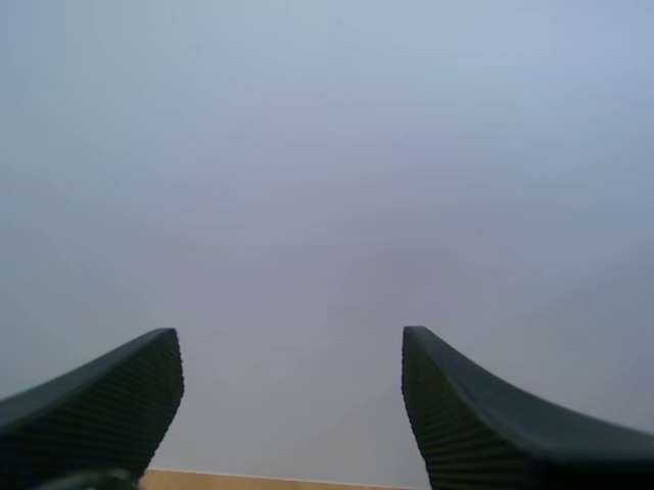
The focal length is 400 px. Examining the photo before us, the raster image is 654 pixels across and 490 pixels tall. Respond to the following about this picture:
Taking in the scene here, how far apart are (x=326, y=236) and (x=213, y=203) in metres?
0.133

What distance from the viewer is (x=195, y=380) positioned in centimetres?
51.1

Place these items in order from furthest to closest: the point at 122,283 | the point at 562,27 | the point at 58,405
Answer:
1. the point at 122,283
2. the point at 562,27
3. the point at 58,405

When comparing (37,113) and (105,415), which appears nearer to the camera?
(105,415)

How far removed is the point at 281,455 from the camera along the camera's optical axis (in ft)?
1.791

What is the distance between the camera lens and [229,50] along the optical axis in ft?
1.326

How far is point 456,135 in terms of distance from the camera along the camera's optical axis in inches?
16.92

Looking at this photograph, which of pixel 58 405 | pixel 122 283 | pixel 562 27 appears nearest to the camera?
pixel 58 405

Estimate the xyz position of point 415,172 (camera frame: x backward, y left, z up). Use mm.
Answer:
(-439, -89, 80)

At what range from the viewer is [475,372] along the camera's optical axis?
3.35 inches

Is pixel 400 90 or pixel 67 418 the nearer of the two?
pixel 67 418

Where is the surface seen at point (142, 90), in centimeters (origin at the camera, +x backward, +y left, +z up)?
(-41.6, 20.2, 16.3)

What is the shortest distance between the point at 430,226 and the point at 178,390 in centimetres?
37.8

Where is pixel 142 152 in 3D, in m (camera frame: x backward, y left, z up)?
(-0.433, 0.210, 0.101)

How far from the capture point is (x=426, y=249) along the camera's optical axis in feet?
1.522

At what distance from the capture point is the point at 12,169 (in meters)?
0.439

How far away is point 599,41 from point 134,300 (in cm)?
59.4

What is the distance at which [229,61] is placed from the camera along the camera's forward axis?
407 mm

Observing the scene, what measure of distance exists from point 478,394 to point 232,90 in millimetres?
412

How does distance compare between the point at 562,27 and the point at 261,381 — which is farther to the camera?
the point at 261,381

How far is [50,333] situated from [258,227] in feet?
0.990

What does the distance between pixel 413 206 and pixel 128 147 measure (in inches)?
12.65

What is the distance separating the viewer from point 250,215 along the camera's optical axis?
452 mm
